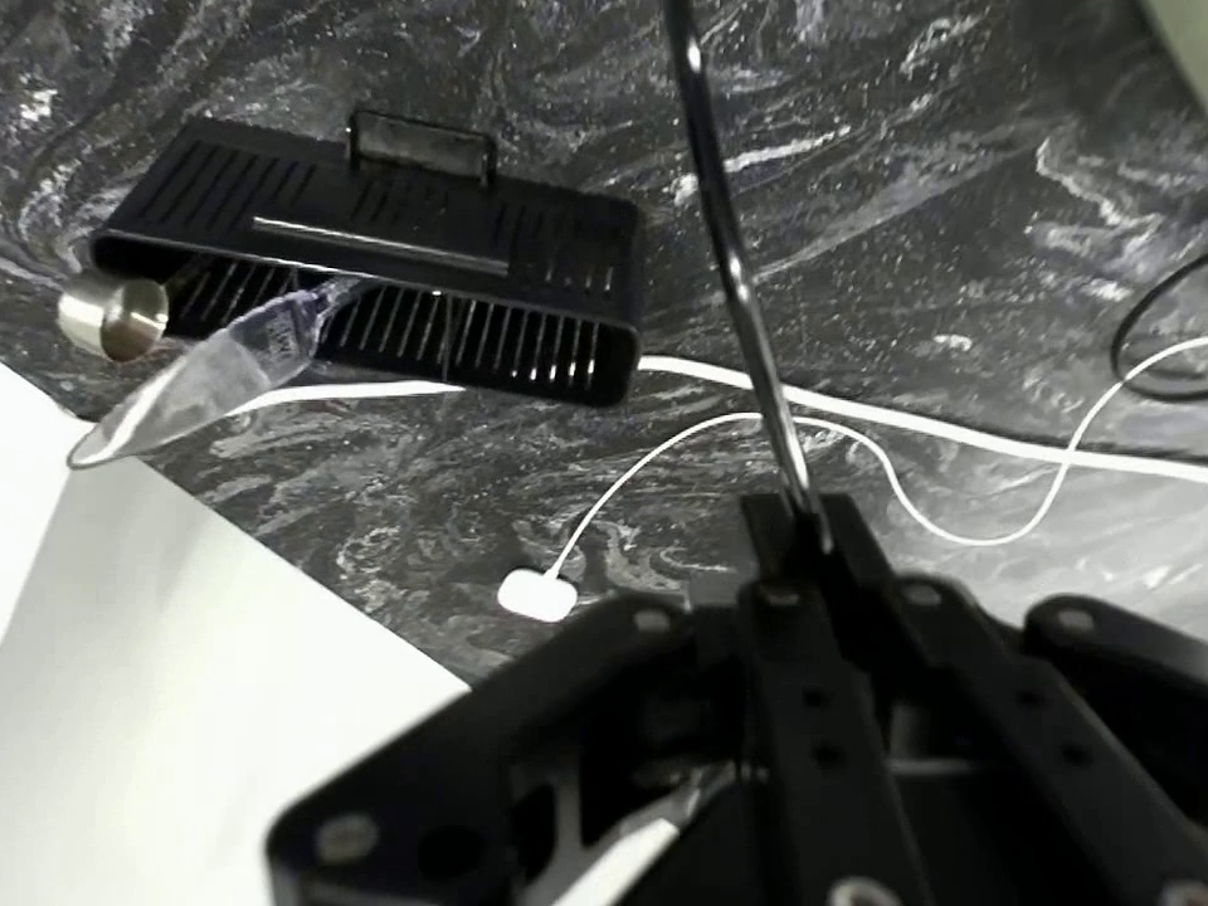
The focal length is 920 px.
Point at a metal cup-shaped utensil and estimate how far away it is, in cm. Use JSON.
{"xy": [112, 315], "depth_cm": 43.1}
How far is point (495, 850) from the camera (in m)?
0.09
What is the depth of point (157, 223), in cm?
43.0
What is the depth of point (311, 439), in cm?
68.0
